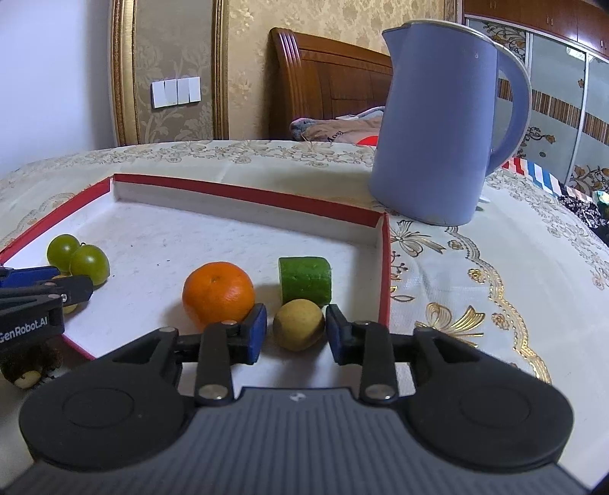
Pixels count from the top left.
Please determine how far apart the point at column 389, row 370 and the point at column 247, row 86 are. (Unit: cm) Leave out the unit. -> 115.8
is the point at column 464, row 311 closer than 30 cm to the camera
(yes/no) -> Yes.
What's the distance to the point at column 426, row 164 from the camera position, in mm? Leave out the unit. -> 276
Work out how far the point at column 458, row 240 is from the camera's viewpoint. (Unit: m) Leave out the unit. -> 0.267
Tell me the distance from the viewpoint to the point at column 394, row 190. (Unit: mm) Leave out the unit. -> 310
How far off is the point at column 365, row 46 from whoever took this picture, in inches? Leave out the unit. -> 52.4
